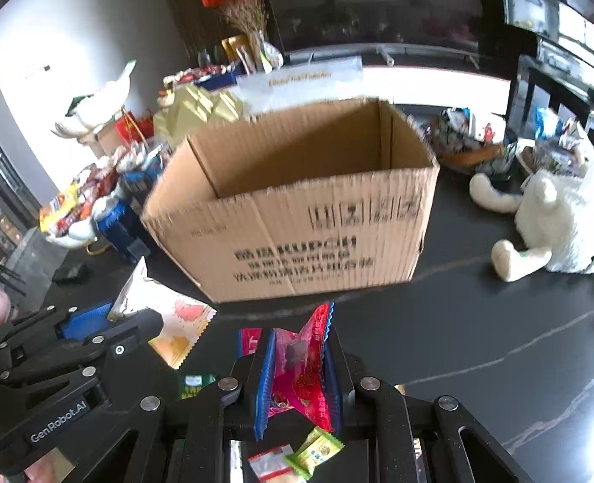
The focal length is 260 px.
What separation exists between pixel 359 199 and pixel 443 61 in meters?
1.48

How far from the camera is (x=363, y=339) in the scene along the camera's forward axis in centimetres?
23.9

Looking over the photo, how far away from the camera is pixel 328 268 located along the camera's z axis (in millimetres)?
240

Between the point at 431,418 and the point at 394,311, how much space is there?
0.20 m

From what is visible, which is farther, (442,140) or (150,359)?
(442,140)

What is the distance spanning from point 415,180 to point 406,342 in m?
0.16

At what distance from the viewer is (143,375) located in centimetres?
25.3

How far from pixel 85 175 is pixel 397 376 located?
73.5cm

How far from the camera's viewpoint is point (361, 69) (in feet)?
1.07

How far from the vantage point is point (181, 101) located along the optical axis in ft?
1.26

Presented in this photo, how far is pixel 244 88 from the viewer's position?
37.7 centimetres

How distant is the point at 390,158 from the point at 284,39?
1395mm

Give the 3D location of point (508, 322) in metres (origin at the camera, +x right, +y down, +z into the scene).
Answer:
(0.231, 0.082, 0.205)

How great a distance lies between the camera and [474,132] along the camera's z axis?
315mm

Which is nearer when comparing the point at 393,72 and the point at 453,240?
the point at 453,240

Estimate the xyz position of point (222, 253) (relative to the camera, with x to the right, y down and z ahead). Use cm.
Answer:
(-6.4, 1.0, 22.0)

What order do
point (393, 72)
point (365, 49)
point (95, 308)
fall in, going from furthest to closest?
point (365, 49)
point (393, 72)
point (95, 308)

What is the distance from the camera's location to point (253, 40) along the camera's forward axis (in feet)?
3.69

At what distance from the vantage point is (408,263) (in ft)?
0.77

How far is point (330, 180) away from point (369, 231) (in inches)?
2.33

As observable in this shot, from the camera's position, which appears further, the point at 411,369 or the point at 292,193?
the point at 411,369

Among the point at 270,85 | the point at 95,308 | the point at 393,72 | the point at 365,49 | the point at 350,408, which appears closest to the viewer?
the point at 350,408

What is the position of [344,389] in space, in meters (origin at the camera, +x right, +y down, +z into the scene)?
(0.014, 0.044, 0.069)
